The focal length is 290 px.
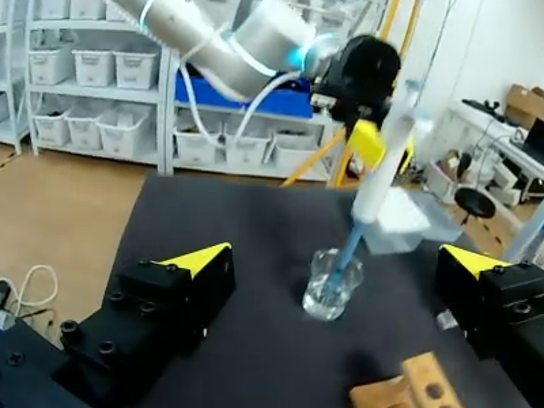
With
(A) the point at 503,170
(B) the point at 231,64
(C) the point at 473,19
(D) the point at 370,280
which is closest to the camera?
(B) the point at 231,64

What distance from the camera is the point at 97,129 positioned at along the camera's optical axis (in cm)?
159.3

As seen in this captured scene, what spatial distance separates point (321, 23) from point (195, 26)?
1.28 metres

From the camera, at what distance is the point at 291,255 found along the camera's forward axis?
469mm

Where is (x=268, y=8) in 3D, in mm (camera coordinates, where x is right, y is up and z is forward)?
(-19, 284, 356)

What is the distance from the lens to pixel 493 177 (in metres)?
2.27

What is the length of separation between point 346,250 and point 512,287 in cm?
26.4

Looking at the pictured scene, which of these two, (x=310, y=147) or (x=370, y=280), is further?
(x=310, y=147)

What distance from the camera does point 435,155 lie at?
2527 millimetres

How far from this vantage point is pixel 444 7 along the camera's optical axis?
5.502 ft

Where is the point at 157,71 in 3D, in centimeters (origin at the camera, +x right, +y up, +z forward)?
(-77.9, 78.7, 159.9)

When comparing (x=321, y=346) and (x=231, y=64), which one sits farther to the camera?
(x=231, y=64)

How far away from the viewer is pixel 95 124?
156.2 centimetres

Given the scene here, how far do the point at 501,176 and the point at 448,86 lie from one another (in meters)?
1.08

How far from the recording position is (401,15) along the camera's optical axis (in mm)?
1735

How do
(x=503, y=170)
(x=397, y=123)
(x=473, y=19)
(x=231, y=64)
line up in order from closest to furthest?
(x=397, y=123)
(x=231, y=64)
(x=473, y=19)
(x=503, y=170)

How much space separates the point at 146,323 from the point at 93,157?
7.335ft

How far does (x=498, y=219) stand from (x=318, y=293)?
258.6 centimetres

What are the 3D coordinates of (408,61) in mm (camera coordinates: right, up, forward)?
(1124, 1184, 1995)

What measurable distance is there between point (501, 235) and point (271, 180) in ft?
6.37

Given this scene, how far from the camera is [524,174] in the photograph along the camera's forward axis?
7.215 ft

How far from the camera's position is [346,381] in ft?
0.97

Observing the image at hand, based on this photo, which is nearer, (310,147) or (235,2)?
(235,2)
